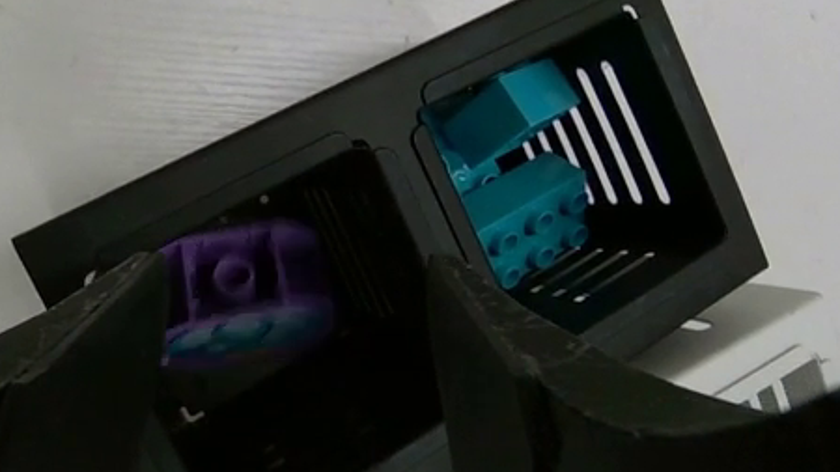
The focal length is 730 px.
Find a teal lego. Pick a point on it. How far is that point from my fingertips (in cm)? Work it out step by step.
Where the fingertips would meet: pixel (292, 269), depth ≈ 14.9 cm
Teal lego: pixel (529, 215), depth ≈ 25.1 cm
Ahead = object depth − fingertip depth = 25.1 − 14.9 = 10.2 cm
Right of the fingertips ≈ 7.7 cm
Down from the fingertips ≈ -0.7 cm
Distance = √(ahead² + right² + down²) = √(10.2² + 7.7² + (-0.7)²) = 12.8 cm
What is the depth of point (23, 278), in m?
0.284
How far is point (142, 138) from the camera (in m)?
0.298
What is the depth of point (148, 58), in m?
0.300
